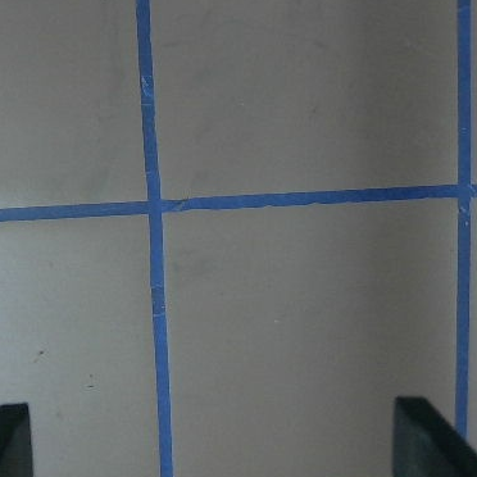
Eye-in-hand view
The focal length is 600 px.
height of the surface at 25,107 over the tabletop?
0.000 m
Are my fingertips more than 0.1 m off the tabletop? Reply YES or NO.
YES
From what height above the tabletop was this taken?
0.451 m
